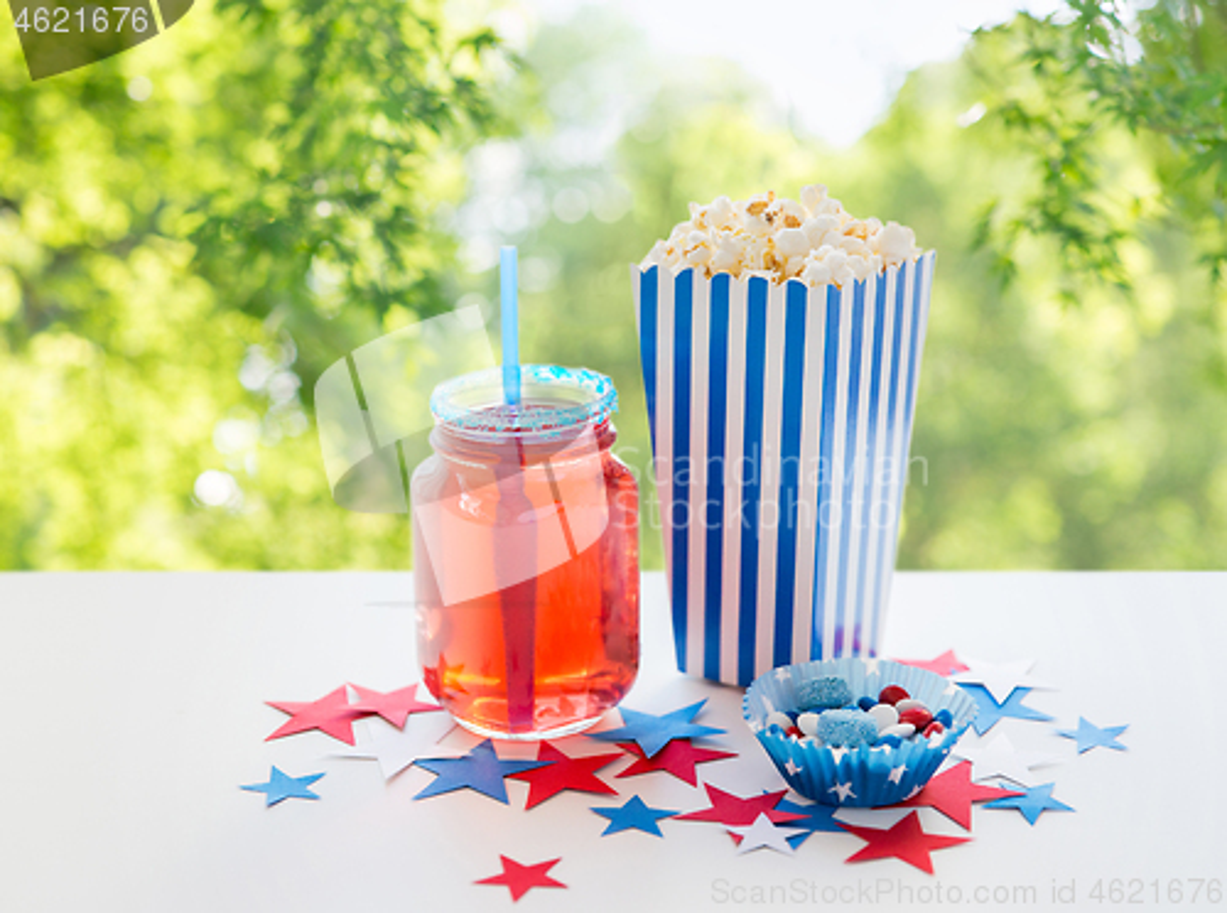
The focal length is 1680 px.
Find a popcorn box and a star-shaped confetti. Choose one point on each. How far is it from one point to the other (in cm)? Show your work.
Popcorn box: at (779, 457), depth ≈ 61.9 cm
Star-shaped confetti: at (474, 774), depth ≈ 59.1 cm
Gap across the image ≈ 15.7 cm
Depth gap = 61.9 − 59.1 = 2.8 cm
Straight-line distance = √(gap across the image² + depth gap²) = √(15.7² + 2.8²) = 15.9 cm
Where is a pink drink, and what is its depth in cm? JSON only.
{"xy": [526, 558], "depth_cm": 57.9}
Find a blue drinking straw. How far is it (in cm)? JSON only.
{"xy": [511, 325], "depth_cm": 59.2}
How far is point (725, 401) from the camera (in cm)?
62.2
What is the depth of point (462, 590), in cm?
58.6
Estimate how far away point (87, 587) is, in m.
0.752
